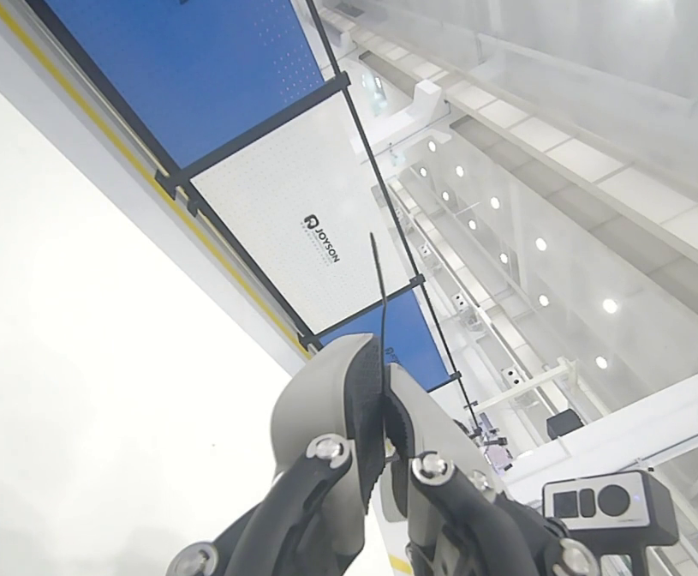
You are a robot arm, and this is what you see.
<question>How far from the camera would you say the spot at (682,441) is?
A. 2.78 metres B. 5.07 metres</question>
<answer>A</answer>
<question>How far back from the lens is the spot at (434,45)?
A. 8.34 metres B. 4.49 metres C. 2.41 metres D. 15.50 metres</question>
<answer>A</answer>
<question>depth from camera for the spot at (152,370)
A. 0.62 metres B. 2.19 metres C. 1.17 metres D. 0.33 metres</question>
<answer>D</answer>
<question>What's the z-distance of the spot at (488,205) from the camera?
A. 1.63 metres B. 3.55 metres C. 7.72 metres D. 0.75 metres</question>
<answer>C</answer>
<question>Please report the distance between the lens and the spot at (249,15).
A. 0.60 metres B. 1.08 metres C. 1.96 metres D. 3.57 metres</question>
<answer>C</answer>
<question>What's the depth of the spot at (578,97) in this frame?
A. 1.89 metres B. 3.25 metres C. 5.59 metres D. 1.10 metres</question>
<answer>C</answer>
<question>Please report the distance between the lens and the spot at (590,389).
A. 5.88 metres B. 1.81 metres C. 3.26 metres D. 1.01 metres</question>
<answer>A</answer>
